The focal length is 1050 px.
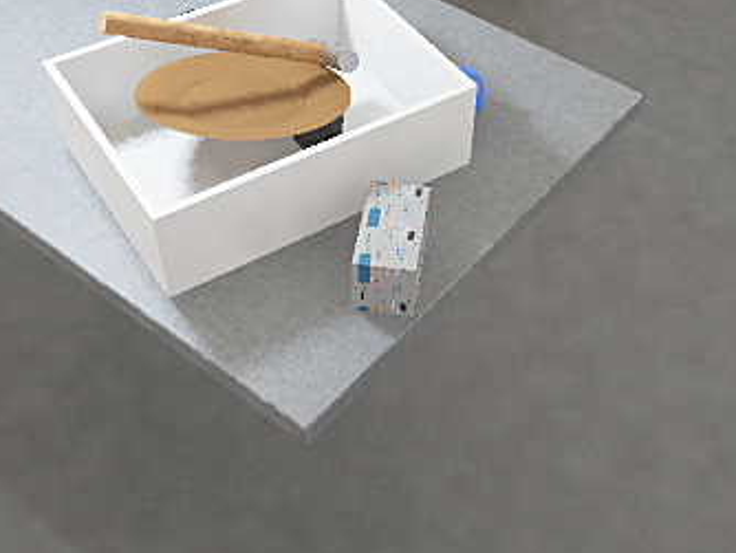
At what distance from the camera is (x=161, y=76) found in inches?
48.76

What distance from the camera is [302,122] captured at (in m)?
1.158

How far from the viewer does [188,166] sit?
1.264 metres

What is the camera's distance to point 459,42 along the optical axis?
1437 mm

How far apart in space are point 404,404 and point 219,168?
2.532ft

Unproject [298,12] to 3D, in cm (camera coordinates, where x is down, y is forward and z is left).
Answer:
(-34.4, 135.5, 9.0)

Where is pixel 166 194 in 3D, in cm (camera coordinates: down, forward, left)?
(-9.6, 123.1, 23.5)

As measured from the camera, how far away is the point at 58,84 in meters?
1.180

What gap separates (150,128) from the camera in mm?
1308

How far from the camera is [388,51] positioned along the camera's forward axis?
1314 millimetres

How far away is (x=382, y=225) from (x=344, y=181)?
93 millimetres

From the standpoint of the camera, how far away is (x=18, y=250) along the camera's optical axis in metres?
2.144

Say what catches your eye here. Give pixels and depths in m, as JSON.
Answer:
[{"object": "plate", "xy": [241, 95], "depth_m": 1.225}, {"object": "box", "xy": [391, 247], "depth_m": 1.081}, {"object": "hammer", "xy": [230, 40], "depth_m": 1.179}]
